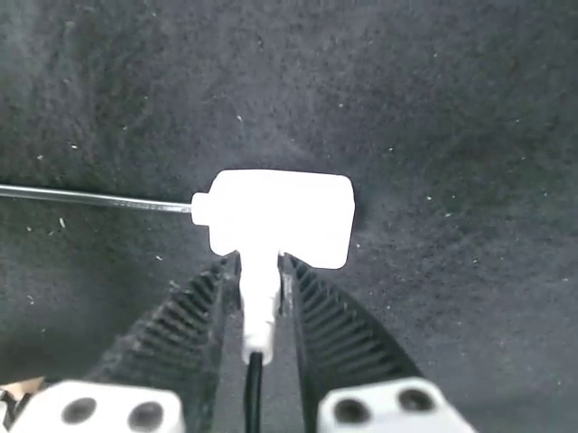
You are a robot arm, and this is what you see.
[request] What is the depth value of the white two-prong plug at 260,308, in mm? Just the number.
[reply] 121
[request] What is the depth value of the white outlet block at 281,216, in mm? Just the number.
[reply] 137
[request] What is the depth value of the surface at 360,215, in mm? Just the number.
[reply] 154
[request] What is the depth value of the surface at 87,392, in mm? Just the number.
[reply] 76
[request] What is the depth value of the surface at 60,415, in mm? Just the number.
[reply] 71
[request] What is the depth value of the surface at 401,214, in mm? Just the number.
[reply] 154
